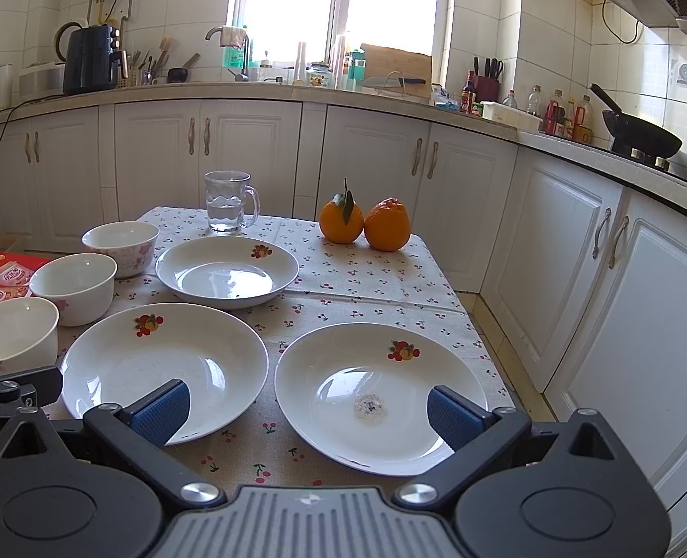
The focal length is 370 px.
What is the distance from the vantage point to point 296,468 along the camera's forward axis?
0.242 metres

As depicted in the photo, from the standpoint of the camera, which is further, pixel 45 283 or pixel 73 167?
pixel 73 167

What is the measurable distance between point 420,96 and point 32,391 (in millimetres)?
1787

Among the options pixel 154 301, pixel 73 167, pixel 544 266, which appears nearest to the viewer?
pixel 154 301

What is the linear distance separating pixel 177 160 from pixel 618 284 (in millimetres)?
1498

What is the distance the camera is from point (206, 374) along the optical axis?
309 millimetres

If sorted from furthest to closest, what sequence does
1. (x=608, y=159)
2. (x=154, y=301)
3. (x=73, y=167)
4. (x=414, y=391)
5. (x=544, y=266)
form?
(x=73, y=167)
(x=544, y=266)
(x=608, y=159)
(x=154, y=301)
(x=414, y=391)

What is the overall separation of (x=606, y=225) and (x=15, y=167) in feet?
7.481

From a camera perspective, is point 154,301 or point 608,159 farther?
point 608,159

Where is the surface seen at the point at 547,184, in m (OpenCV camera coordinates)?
(0.699, -0.328, 1.100)

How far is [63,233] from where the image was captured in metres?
1.354

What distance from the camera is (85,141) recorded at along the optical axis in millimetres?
1179

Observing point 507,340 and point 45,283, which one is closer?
point 45,283

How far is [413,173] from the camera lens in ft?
4.401

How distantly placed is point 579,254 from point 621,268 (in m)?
0.172

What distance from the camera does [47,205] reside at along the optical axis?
1.281m

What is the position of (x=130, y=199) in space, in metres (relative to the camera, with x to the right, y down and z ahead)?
(-0.865, -0.340, 1.318)

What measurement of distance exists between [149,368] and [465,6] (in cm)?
204.1

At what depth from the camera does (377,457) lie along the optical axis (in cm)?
26.1

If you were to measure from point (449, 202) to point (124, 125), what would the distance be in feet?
4.312

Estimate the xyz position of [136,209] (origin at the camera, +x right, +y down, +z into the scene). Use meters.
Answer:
(-0.842, -0.300, 1.338)

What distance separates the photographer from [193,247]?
1.606ft

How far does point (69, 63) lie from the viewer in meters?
1.018
